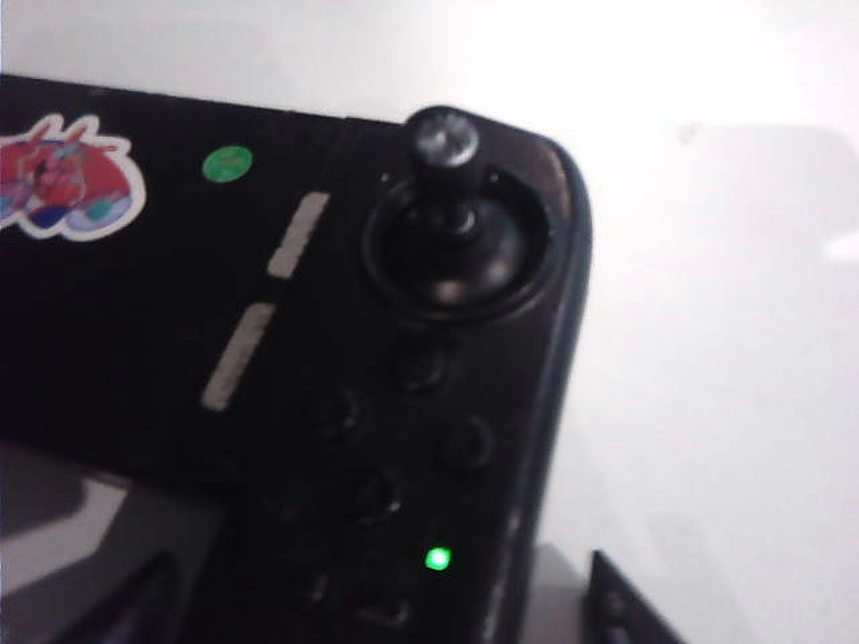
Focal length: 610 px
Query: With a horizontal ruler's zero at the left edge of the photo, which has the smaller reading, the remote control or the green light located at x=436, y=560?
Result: the remote control
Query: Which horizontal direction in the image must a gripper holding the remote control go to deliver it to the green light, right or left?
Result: right
